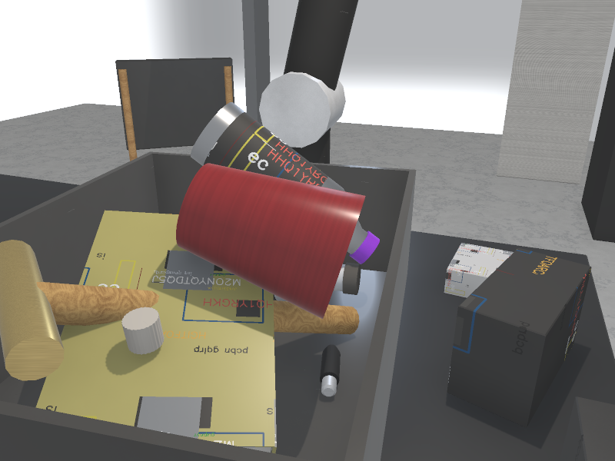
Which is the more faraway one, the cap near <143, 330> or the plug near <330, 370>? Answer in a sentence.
The plug is further.

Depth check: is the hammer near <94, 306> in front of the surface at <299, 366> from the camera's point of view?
yes

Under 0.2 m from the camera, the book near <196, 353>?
no

